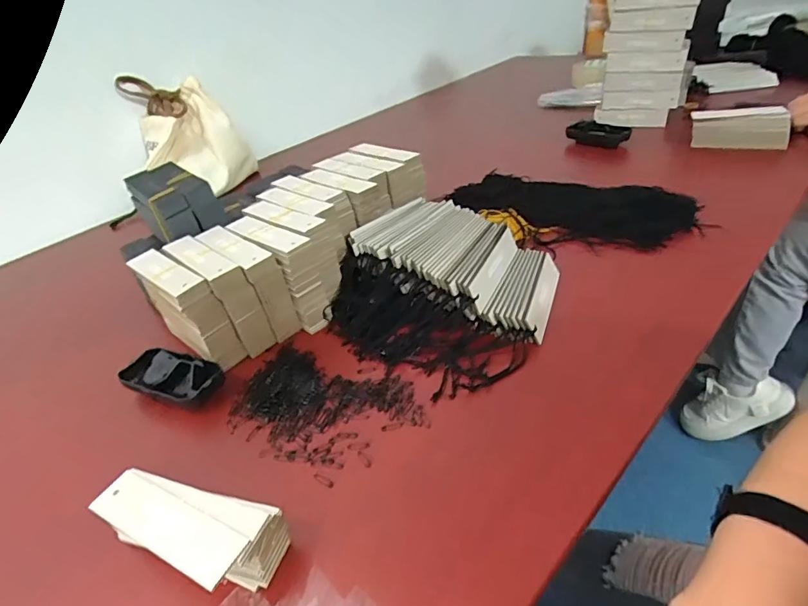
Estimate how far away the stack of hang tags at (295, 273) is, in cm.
54.6
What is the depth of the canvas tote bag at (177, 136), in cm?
93.5
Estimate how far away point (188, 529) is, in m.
0.30
